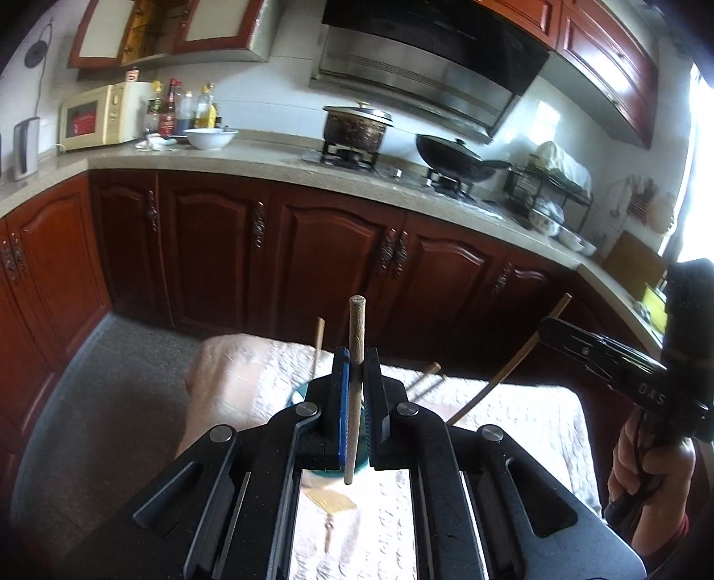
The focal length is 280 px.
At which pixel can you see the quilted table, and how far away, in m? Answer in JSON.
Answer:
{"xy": [527, 415], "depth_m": 0.477}

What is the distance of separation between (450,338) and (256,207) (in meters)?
0.869

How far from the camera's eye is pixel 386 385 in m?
0.095

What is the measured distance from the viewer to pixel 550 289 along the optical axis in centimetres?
93.3

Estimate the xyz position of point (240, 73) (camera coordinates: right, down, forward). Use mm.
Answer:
(-531, -1027, 903)

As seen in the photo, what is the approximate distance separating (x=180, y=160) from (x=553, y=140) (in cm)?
170.3

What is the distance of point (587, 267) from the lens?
0.806 metres

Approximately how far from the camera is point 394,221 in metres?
0.786

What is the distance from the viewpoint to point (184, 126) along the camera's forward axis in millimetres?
818

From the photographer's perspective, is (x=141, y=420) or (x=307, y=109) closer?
(x=141, y=420)

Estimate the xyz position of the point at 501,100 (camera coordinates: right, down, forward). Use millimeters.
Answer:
(667, -859, 875)

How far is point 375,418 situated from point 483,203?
3.662ft

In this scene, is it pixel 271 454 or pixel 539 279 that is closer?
pixel 271 454

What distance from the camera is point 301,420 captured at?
7.4 cm

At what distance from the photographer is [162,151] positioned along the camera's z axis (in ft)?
2.133

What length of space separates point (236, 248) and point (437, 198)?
64.7cm

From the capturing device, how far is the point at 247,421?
0.370 m

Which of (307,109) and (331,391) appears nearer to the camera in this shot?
(331,391)
